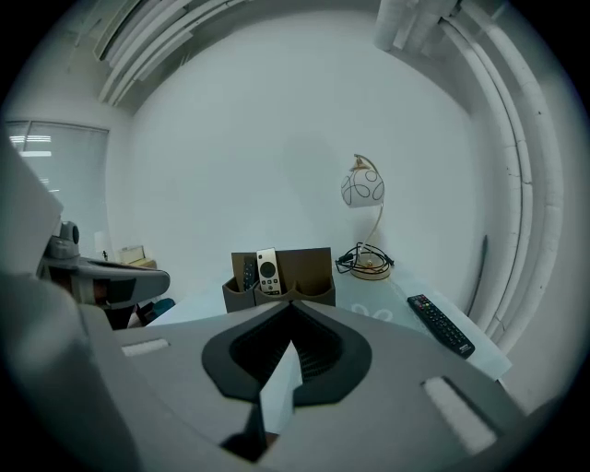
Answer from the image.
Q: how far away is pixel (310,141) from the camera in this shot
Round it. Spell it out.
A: Fifty-eight centimetres
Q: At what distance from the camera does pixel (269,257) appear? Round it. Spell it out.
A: Twenty-nine centimetres
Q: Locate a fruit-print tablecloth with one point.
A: No fruit-print tablecloth in this image
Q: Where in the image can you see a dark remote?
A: (251,274)
